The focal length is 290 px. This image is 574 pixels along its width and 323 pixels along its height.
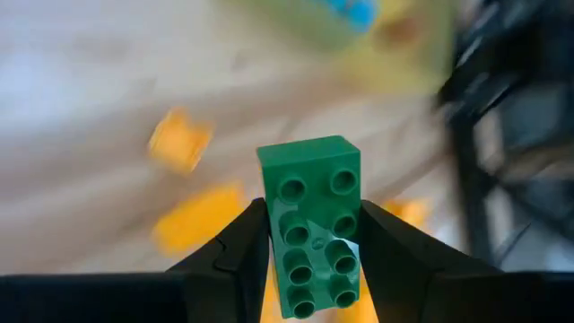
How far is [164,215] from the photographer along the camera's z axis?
8.04 inches

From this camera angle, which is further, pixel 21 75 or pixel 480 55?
pixel 480 55

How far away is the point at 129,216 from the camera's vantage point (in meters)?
0.191

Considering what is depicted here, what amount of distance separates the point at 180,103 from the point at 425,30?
0.293m

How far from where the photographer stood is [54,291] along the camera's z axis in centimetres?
3.5

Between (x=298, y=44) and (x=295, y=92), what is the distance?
4.7cm

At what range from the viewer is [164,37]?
0.675 feet

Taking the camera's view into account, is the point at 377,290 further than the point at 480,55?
No

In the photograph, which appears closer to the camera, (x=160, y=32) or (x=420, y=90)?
(x=160, y=32)

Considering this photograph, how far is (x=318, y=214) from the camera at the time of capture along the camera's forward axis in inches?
3.69

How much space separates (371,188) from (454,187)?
0.207m

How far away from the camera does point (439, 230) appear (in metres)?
0.432

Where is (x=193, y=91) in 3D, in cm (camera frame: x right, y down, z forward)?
(-7.2, -5.4, 21.8)

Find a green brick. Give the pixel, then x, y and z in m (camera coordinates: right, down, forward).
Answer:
[312,223], at (0.008, 0.019, 0.095)

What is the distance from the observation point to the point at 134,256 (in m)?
0.193

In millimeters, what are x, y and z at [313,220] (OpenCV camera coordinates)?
(8, 18, 94)

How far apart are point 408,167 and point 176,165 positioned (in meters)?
0.302

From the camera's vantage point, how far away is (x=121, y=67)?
190 mm
